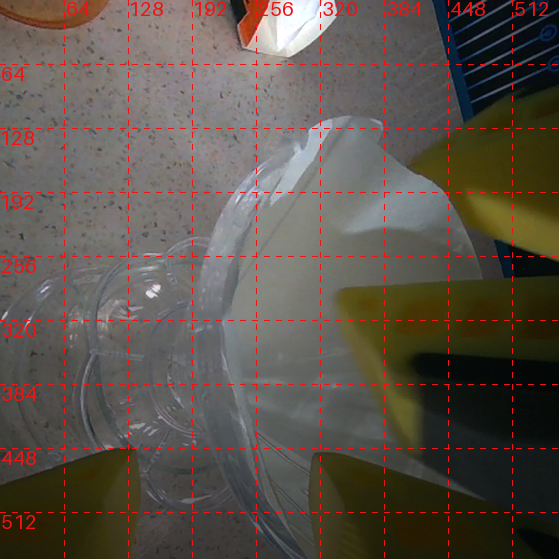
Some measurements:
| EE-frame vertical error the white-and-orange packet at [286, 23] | Up by 0.092 meters. |
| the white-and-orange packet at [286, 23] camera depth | 0.350 meters. |
